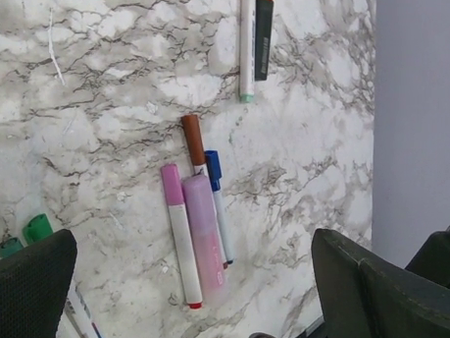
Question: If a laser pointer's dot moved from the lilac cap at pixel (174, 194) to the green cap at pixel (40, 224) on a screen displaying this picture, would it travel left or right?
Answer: Left

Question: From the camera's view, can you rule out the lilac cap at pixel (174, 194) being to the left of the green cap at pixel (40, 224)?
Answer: Yes

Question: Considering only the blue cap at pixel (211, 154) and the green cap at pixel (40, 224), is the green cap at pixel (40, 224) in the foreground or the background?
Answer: The foreground

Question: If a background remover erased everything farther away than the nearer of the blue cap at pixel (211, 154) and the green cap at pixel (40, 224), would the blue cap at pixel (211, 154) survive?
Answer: No

